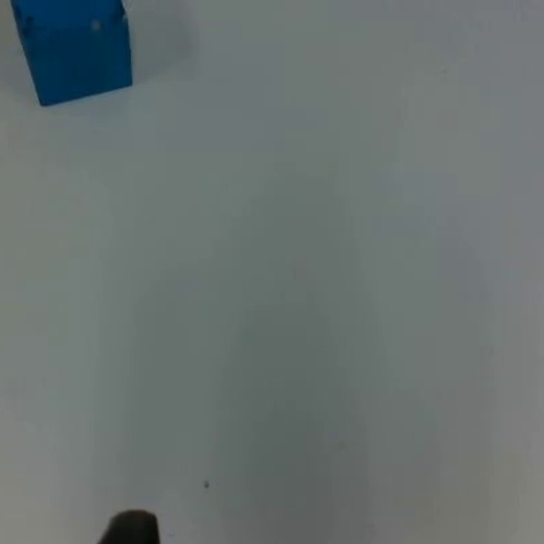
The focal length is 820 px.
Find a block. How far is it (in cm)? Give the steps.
Position in the image: (72, 50)
Opposite edges: (24, 54), (128, 30)
Span in the image = sqrt((128 - 24)**2 + (54 - 30)**2) = 107 px
Real span ~ 4.9 cm
Depth = focal length * real span / span in the image = 820 * 4.9 / 107 = 37.6 cm
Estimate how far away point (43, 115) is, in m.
0.415
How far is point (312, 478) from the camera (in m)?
0.354
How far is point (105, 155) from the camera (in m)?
0.408
